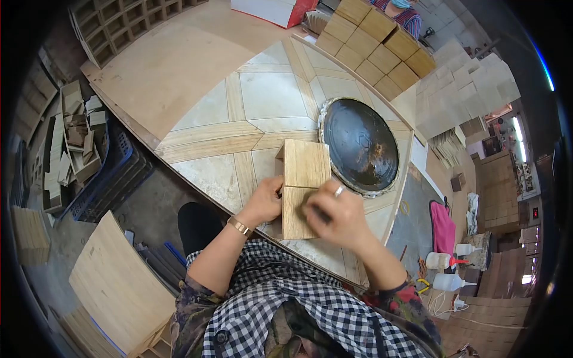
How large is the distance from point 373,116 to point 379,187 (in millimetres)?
234

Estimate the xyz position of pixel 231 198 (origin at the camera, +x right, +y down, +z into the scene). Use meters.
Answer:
(-0.110, 0.030, 0.358)

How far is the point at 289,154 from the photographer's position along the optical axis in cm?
31.6

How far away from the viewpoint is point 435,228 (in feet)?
1.678

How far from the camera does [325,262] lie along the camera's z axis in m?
0.382

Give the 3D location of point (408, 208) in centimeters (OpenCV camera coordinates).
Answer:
(39.1, 8.2, 49.1)

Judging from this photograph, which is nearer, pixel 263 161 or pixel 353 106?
pixel 263 161

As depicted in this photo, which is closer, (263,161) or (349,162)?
(263,161)

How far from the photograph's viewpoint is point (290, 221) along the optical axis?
29.2cm

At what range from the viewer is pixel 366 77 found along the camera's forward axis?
0.538 m

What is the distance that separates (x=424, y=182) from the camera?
0.554m

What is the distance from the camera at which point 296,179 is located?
310 mm

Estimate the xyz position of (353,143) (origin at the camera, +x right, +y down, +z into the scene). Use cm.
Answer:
(17.9, -10.7, 46.4)

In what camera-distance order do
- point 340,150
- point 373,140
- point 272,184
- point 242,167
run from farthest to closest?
point 373,140
point 340,150
point 242,167
point 272,184

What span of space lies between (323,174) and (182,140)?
31.1cm

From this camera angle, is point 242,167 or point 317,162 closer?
point 317,162

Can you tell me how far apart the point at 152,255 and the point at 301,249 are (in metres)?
0.653

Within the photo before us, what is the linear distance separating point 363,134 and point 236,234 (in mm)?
426

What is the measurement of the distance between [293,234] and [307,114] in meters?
0.314

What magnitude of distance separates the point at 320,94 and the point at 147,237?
1.114 meters

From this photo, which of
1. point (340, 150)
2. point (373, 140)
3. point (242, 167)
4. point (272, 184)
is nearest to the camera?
point (272, 184)

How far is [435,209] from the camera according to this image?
531 millimetres

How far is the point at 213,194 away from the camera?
35.0 cm
